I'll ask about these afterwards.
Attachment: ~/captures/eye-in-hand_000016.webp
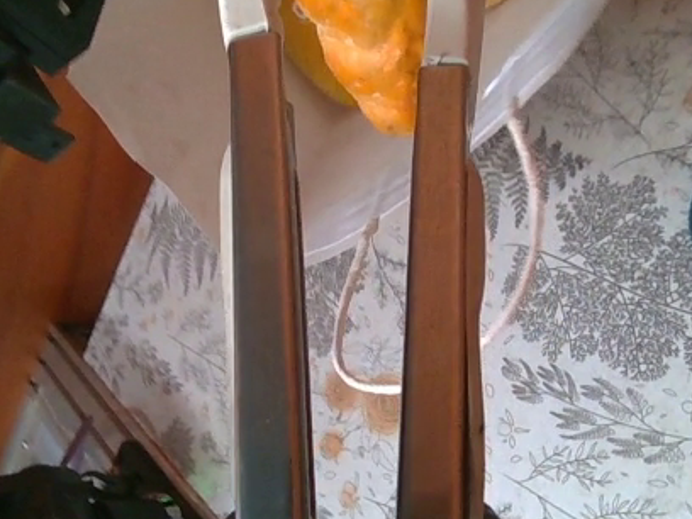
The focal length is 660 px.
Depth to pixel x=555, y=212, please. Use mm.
381 mm
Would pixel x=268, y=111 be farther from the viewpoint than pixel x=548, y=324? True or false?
false
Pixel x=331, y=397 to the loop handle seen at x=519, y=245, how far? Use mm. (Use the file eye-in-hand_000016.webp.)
168 mm
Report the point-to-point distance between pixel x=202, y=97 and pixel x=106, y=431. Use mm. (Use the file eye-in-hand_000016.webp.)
417 mm
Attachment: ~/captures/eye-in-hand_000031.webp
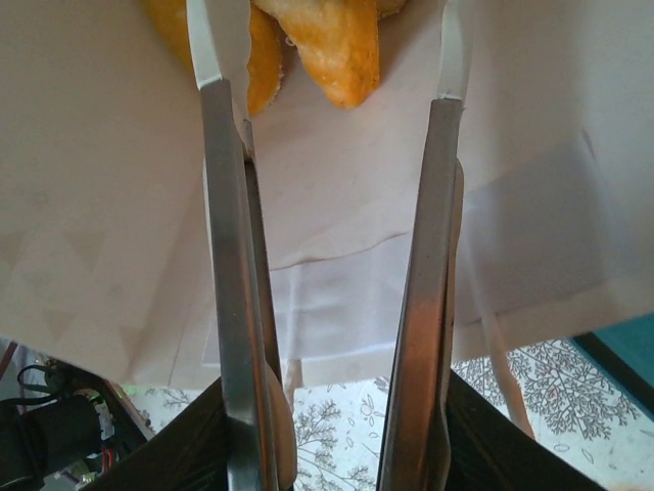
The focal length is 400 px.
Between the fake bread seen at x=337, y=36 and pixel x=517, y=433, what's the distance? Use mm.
162 mm
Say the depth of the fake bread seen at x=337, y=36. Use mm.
168 mm
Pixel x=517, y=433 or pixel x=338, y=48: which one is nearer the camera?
pixel x=517, y=433
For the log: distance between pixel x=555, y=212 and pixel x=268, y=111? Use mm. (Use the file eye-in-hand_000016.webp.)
320 mm
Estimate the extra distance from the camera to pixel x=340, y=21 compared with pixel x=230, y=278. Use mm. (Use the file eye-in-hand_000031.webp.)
87 mm
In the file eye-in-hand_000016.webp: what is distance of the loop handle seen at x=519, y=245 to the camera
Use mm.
391 mm
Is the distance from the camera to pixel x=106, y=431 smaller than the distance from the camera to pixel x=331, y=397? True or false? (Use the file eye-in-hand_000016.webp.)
false
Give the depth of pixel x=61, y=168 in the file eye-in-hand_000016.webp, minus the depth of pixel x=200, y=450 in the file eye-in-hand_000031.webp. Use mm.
624 mm
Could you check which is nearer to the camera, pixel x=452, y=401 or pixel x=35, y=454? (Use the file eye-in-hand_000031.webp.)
pixel x=452, y=401
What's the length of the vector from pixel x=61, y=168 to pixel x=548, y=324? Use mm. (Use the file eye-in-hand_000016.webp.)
532 mm
